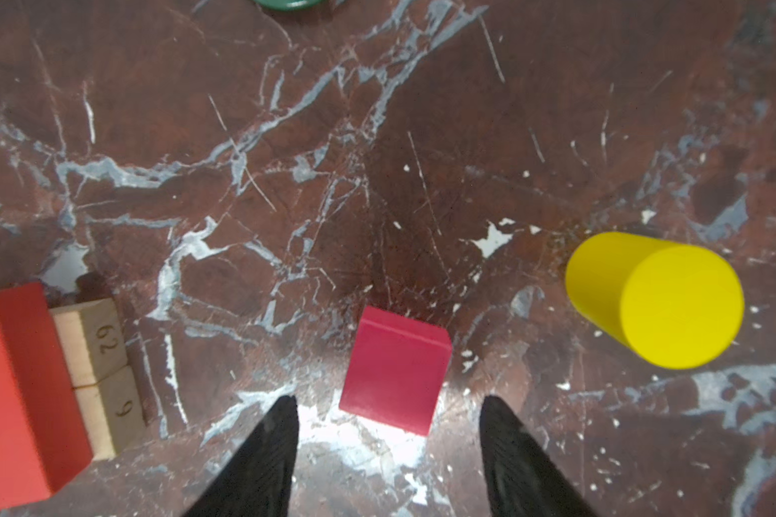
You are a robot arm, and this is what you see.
### In the camera's view, which way, left or right, should the yellow cylinder at [660, 301] be pushed to move it toward the gripper?
Left

### Panning which way, left or right, would bring the yellow cylinder at [660, 301] through the centre of the view before it exits?
Right

